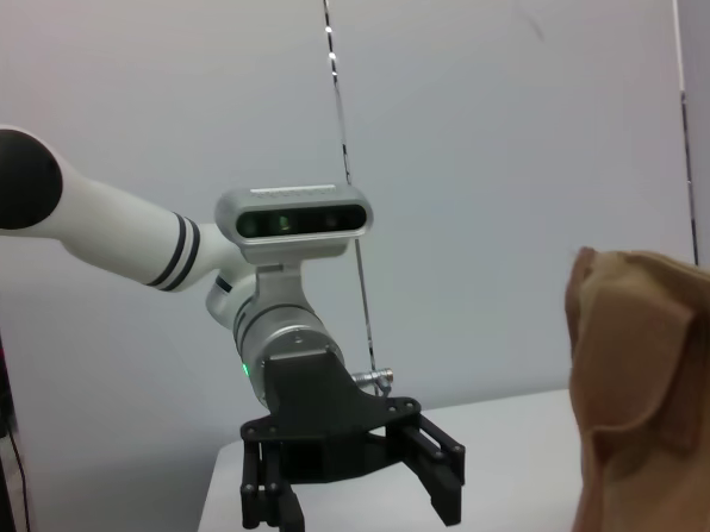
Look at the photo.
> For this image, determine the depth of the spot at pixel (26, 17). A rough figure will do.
Approx. 81 cm
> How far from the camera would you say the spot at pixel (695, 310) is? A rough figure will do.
Approx. 31 cm
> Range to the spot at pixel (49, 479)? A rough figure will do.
Approx. 87 cm
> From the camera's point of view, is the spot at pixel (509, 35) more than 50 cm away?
Yes
